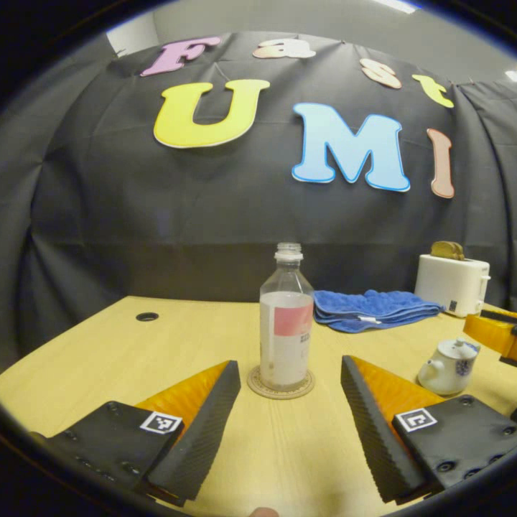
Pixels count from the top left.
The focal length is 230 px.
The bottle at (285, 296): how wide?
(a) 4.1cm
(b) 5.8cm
b
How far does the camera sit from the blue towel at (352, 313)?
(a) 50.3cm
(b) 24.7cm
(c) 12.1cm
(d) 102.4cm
a
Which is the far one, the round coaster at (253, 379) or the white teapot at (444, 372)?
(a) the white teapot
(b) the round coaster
b
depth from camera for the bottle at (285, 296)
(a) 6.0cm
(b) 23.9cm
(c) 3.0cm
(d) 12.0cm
b
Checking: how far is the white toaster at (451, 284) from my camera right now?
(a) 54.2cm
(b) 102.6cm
a
